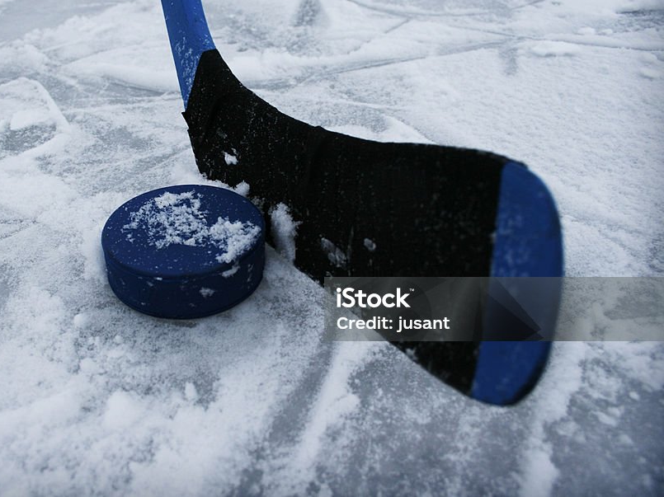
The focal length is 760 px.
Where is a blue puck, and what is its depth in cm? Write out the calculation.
Position in the image: (185, 250)
Edge pixels: (104, 259), (265, 242)
Apparent span = √((265 − 104)² + (259 − 242)²) = 162 px
True span ≈ 7.6 cm
Distance from the camera = focal length × true span ÷ apparent span = 760 × 7.6 ÷ 162 = 35.7 cm
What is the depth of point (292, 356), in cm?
34.3
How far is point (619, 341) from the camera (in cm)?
34.5
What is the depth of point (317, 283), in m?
0.379
